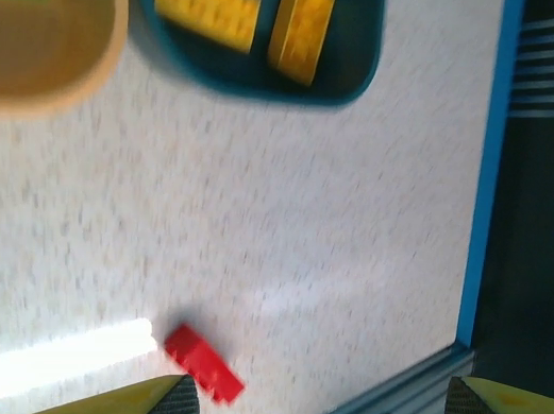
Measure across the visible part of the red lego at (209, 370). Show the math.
Actual size ~ 6.8 cm
Edges: (172, 332), (235, 397)
Size in the image = sqrt((235 - 172)**2 + (397 - 332)**2) = 91 px
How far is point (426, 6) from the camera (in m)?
0.404
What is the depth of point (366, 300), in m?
0.445
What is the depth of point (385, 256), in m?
0.449
